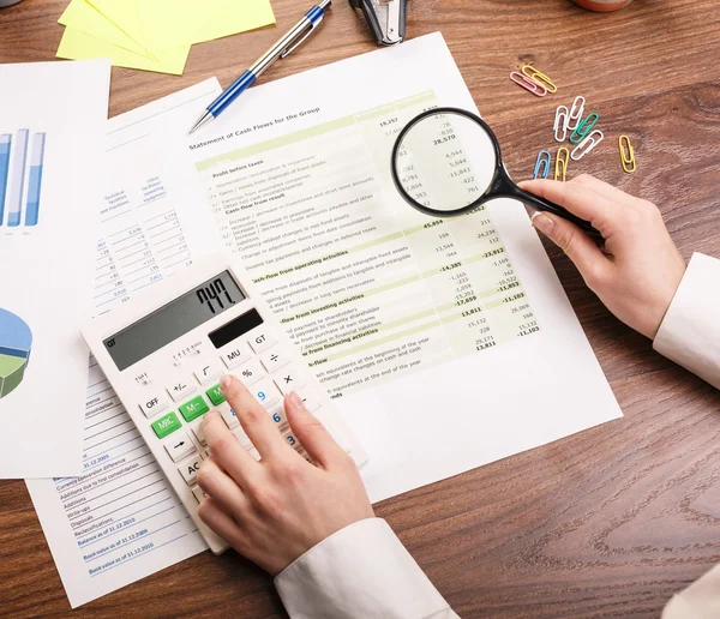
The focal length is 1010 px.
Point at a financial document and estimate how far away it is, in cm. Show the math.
Position in the image: (114, 454)
Opposite edges: (100, 594), (161, 101)
Span in the image = sqrt((161 - 100)**2 + (594 - 101)**2) = 497 px
True span ~ 31.8 cm
Distance = focal length * true span / span in the image = 1010 * 31.8 / 497 = 64.6 cm
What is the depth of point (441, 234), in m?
0.687
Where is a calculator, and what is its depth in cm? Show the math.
Position in the image: (193, 364)
Opposite edges: (129, 301), (361, 464)
Span in the image = sqrt((361 - 129)**2 + (464 - 301)**2) = 284 px
True span ~ 18.0 cm
Distance = focal length * true span / span in the image = 1010 * 18.0 / 284 = 64.0 cm
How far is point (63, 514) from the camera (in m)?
0.638
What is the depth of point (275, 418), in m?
0.633
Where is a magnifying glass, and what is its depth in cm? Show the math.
Position in the image: (457, 168)
Opposite edges: (395, 142), (601, 238)
Span in the image = sqrt((601 - 395)**2 + (238 - 142)**2) = 227 px
True span ~ 15.5 cm
Distance = focal length * true span / span in the image = 1010 * 15.5 / 227 = 69.0 cm
